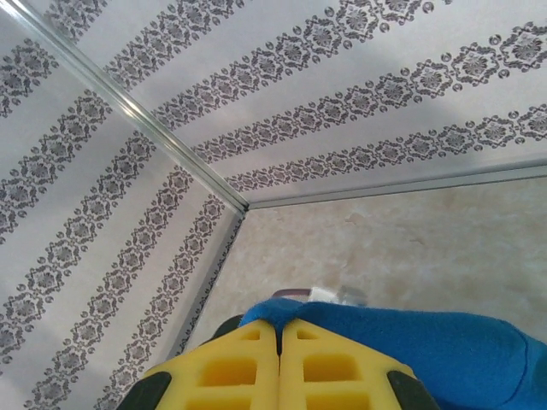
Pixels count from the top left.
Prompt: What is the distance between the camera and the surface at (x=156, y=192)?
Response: Approximately 868 mm.

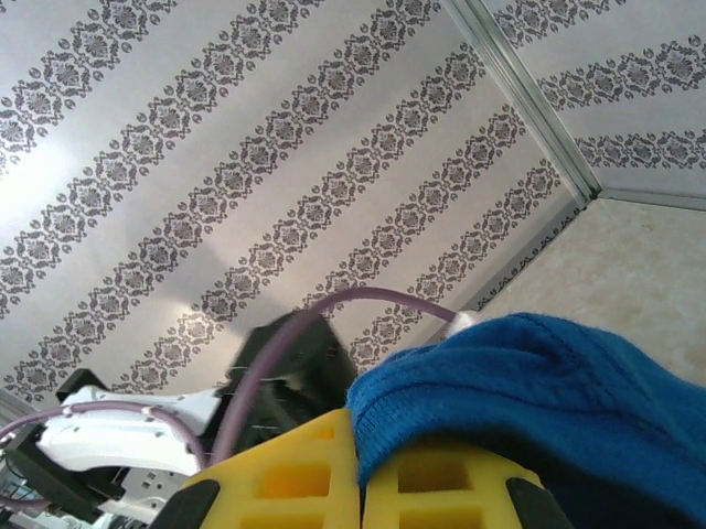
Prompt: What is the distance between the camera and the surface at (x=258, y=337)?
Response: Approximately 280 mm.

